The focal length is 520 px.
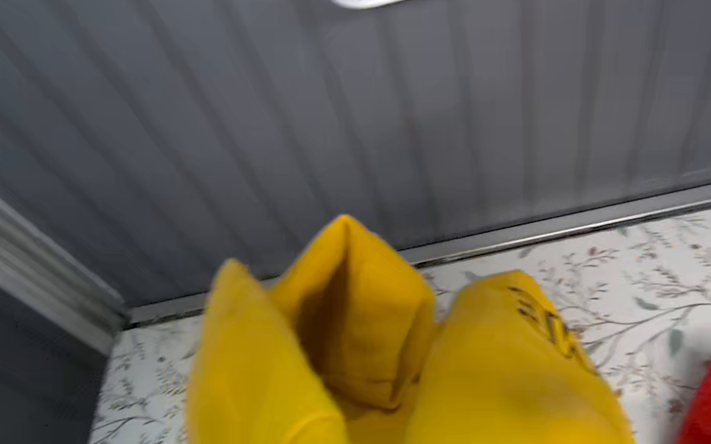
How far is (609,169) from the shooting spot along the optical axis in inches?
21.64

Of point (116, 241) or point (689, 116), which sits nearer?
point (689, 116)

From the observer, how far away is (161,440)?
1.859ft

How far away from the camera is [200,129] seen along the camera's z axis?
1.663ft

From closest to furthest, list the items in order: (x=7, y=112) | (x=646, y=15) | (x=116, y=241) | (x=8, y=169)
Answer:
(x=646, y=15)
(x=7, y=112)
(x=8, y=169)
(x=116, y=241)

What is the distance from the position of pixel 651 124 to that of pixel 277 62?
368 mm

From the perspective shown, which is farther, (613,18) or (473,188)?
(473,188)

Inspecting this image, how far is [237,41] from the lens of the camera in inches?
17.40

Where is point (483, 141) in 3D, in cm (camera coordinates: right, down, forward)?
(13.1, -7.4, 51.9)

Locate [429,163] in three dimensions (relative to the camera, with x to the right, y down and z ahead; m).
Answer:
(0.080, -0.055, 0.543)

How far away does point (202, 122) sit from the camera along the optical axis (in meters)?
0.501

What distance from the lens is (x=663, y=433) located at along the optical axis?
1.356 feet

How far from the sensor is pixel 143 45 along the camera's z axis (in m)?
0.446

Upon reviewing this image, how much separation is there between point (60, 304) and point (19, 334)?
0.058 metres

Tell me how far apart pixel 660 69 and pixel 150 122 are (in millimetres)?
464

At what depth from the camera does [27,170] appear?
0.542 meters

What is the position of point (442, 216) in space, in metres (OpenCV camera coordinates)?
(0.105, -0.005, 0.605)

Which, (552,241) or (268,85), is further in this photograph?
(552,241)

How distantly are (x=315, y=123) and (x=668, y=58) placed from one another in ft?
1.072

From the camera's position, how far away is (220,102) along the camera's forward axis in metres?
0.484

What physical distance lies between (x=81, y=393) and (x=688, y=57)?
2.422 ft

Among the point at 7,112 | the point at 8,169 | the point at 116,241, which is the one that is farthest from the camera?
the point at 116,241

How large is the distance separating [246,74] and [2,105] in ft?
0.676
